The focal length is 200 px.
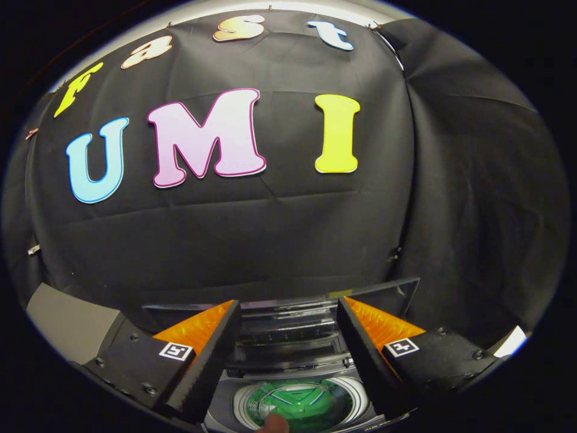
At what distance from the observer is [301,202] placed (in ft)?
2.074

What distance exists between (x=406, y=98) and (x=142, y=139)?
996 mm

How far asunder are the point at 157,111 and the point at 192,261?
599 millimetres

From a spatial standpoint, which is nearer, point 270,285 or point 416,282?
point 416,282

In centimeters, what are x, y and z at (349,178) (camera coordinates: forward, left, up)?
(63.8, -20.7, 15.0)

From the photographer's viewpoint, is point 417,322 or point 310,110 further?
point 417,322

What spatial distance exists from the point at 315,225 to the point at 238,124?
0.447 meters

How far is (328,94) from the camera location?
52.9cm

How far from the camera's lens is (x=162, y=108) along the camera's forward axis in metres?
0.430

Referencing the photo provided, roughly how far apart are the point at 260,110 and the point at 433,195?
69.1 cm

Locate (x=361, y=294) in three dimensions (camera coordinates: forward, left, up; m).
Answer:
(0.194, -0.083, -0.100)

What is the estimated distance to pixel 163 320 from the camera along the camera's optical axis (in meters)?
0.184

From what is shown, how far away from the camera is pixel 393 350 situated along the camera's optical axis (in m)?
0.058

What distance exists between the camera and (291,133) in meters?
0.554

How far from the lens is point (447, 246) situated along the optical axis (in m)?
0.554

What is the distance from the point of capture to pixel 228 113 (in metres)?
0.495

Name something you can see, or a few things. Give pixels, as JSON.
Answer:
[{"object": "small top-loading washing machine", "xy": [310, 403]}]
